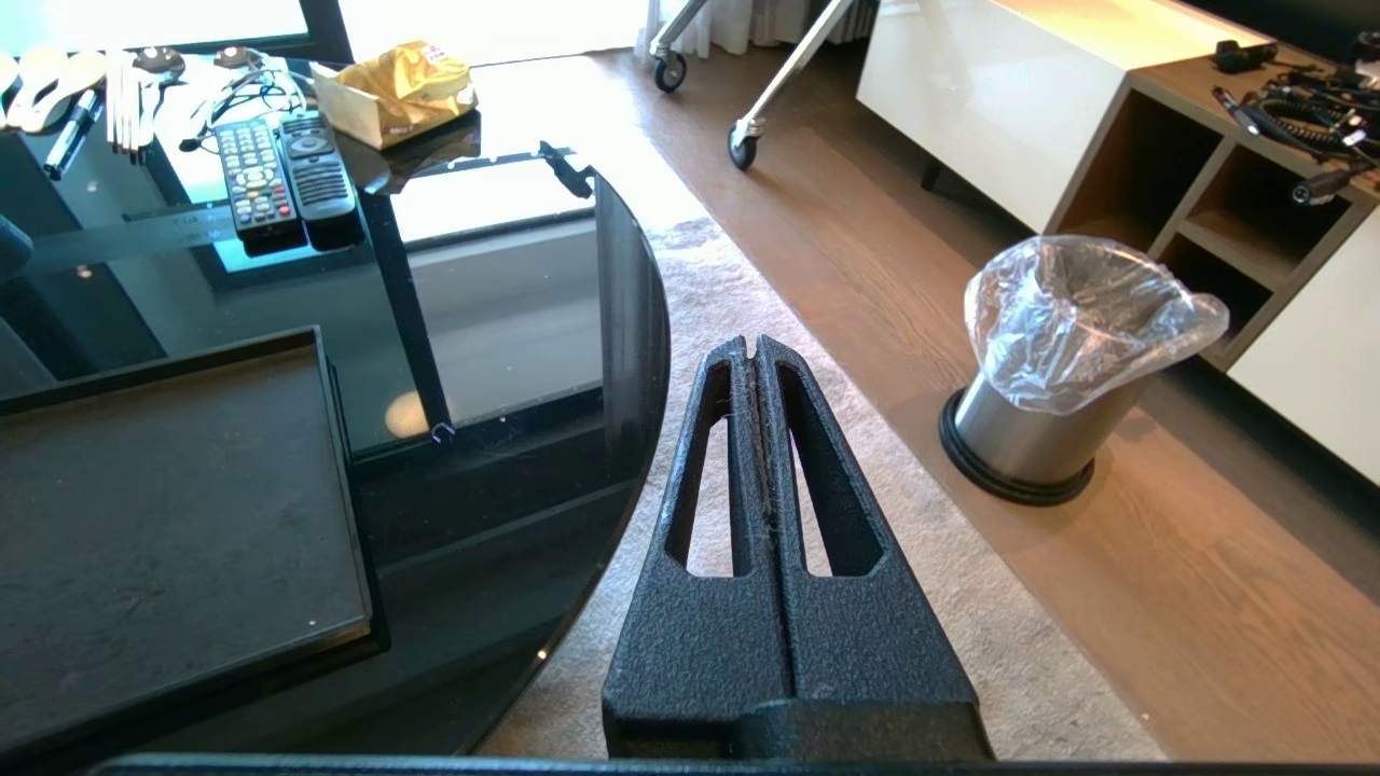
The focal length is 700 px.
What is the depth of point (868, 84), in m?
1.640
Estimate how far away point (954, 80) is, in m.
1.399
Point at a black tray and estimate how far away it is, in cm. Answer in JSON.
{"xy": [189, 599], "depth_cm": 37.4}
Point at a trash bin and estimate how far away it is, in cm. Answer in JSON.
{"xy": [1108, 335], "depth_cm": 79.6}
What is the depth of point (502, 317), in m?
0.539
